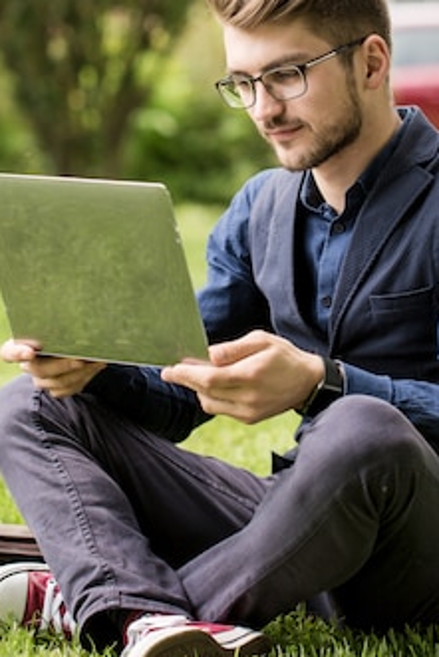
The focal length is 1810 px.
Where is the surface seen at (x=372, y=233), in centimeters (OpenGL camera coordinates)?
(28, 18, -334)

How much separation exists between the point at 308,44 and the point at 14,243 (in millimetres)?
641

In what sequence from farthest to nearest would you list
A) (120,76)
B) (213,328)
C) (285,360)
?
(120,76) → (213,328) → (285,360)

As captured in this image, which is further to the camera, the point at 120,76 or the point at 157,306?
the point at 120,76

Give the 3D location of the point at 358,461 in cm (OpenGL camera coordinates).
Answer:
(23, -22, -301)

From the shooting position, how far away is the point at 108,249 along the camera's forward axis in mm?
3056

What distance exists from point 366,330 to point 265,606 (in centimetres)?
54

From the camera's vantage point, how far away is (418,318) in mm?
3318

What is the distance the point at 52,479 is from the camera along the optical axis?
3419mm

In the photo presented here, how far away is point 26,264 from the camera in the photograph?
321 cm

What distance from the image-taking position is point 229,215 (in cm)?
373

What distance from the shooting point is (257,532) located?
321 cm

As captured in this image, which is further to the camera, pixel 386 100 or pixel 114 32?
pixel 114 32

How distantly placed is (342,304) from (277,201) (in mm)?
321

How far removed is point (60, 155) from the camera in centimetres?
1126

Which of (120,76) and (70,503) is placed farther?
(120,76)

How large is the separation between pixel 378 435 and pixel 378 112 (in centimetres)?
70

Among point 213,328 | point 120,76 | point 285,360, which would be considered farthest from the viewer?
point 120,76

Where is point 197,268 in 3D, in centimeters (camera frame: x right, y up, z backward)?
(-10, 29, -868)

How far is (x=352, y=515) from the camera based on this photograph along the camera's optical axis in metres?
3.07

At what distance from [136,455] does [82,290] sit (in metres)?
0.55

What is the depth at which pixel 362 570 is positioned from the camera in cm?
330

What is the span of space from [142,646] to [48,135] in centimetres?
834
